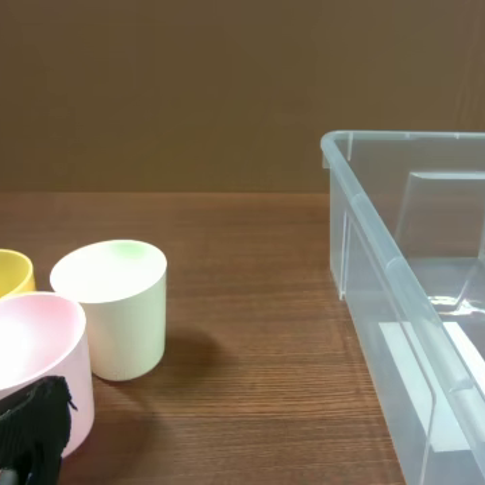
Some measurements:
Quick check: fingertips to the pink cup at x=12, y=356, along the approach axis, how far?
a: 9 cm
b: 14 cm

b: 14 cm

By how much, and which way, is the pink cup at x=12, y=356 off to the side of the gripper?
a: 17 cm left
b: 17 cm right

a: 17 cm left

